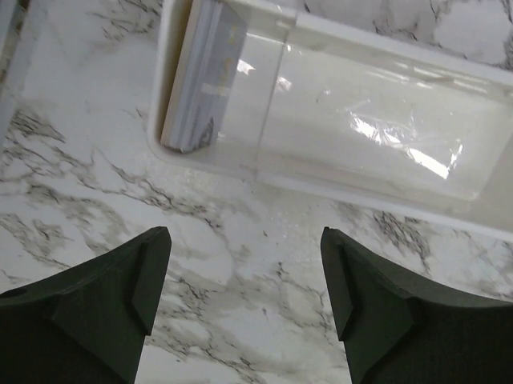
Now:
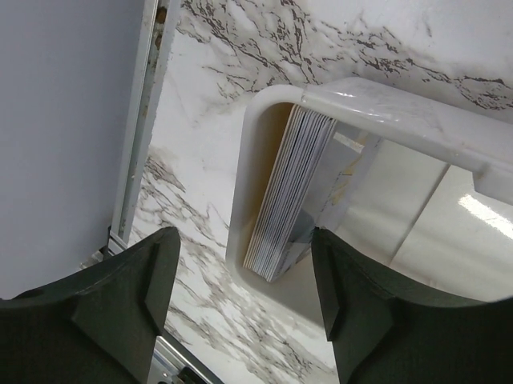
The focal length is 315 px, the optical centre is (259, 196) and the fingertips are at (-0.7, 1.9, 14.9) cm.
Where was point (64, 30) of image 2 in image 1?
out of view
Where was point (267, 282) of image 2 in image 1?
[181, 153]
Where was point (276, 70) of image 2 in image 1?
[154, 14]
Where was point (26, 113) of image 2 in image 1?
out of view
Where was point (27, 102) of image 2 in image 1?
out of view
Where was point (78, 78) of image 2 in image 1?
out of view
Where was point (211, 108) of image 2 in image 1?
[96, 51]
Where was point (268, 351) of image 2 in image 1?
[165, 302]
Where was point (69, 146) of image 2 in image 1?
out of view
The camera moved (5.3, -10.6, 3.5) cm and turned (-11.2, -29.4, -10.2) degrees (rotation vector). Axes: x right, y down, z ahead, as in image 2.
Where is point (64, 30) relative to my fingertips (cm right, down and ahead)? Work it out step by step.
Same point in image 1: out of view, so can't triangulate
Depth by eye ≈ 18.6 cm
Right of the camera ≈ -11.7 cm
Down from the camera ≈ -10.0 cm
Offset = (right, down, depth) − fingertips = (-11.7, -10.0, 18.6) − (-0.7, 1.9, 14.9) = (-11.0, -11.9, 3.7) cm
Is that point where the fingertips would close? no
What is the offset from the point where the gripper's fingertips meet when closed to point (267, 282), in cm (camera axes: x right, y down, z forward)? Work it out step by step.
Same point in image 1: (181, 153)
Lens distortion: small
With the camera's turn undone = (181, 153) rotated by (11.2, 29.4, 10.2) degrees = (362, 87)
Shift in y = 87 − 282 = -195 px
Pixels from centre = 87 − 196 = -109 px
Depth = (focal length × move down − pixels from centre × move ahead) / shift = (315 × (-10.6) − (-109) × 3.5) / (-195) = (-3339 − (-381.5)) / (-195) = -2957.5 / (-195) = 15.2 cm
Right of the camera = (x − centre x) × depth / focal length = (267 − 259) × 15.2 / 315 = 0.4 cm
Down from the camera = (y − centre y) × depth / focal length = (282 − 196) × 15.2 / 315 = 4.1 cm
Offset = (right, down, depth) − fingertips = (0.4, 4.1, 15.2) − (-0.7, 1.9, 14.9) = (1.1, 2.2, 0.3) cm
Is that point where the fingertips would close? maybe
